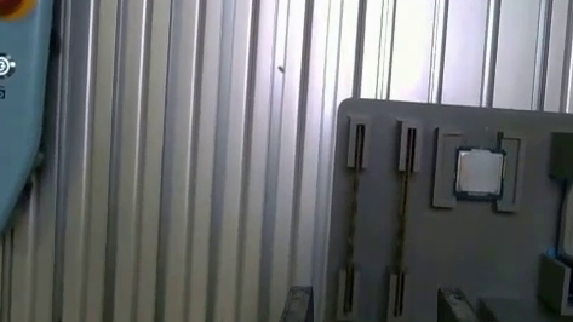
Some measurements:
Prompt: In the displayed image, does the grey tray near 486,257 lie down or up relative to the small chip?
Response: Down.

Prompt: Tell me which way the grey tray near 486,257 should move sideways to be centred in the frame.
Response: Left.

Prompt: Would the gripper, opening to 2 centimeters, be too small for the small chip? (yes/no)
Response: Yes.

